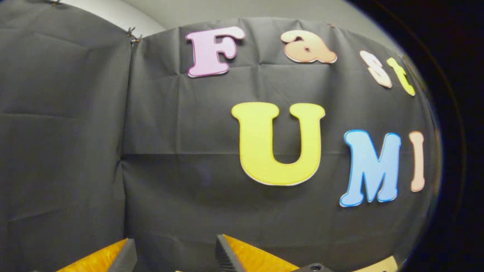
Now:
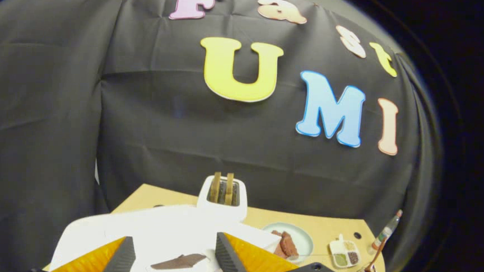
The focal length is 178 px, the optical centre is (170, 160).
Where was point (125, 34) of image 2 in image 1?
[141, 103]
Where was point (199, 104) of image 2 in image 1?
[236, 194]
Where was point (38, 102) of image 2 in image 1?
[52, 191]
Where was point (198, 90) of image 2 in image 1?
[235, 178]
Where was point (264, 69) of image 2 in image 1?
[306, 140]
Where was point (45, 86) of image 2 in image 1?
[57, 172]
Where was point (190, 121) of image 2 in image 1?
[228, 211]
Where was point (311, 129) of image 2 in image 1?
[354, 199]
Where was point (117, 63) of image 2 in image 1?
[137, 141]
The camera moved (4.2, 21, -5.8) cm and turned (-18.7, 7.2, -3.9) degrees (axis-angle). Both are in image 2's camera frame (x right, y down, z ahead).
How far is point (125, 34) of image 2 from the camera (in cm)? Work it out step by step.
In image 1: (141, 103)
Lens distortion: too large to triangulate
Estimated depth ~ 75.1 cm
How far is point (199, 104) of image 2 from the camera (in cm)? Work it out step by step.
In image 1: (236, 194)
Lens distortion: too large to triangulate
Estimated depth ~ 72.6 cm
